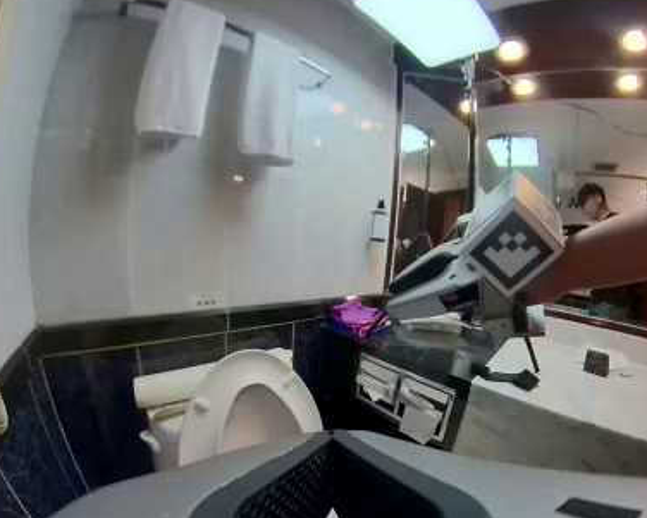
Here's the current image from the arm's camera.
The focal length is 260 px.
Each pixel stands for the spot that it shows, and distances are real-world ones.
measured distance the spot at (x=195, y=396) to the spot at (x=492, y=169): 1.747 m
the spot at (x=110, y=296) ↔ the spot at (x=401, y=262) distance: 1.095 m
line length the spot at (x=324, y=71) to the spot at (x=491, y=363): 1.015 m
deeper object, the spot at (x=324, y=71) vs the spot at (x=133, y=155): the spot at (x=324, y=71)
